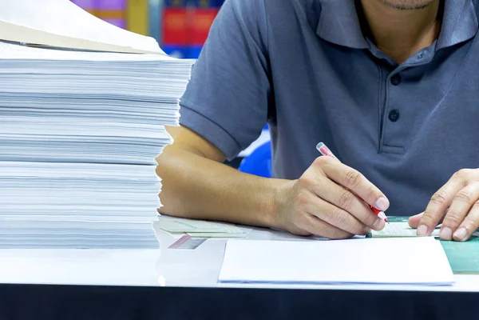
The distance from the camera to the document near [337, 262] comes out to 36 inches.
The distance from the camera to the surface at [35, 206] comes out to 38 inches.
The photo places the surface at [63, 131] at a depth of 38 inches.
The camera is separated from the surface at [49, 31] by 38 inches.
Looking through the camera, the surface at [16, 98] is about 38 inches away.
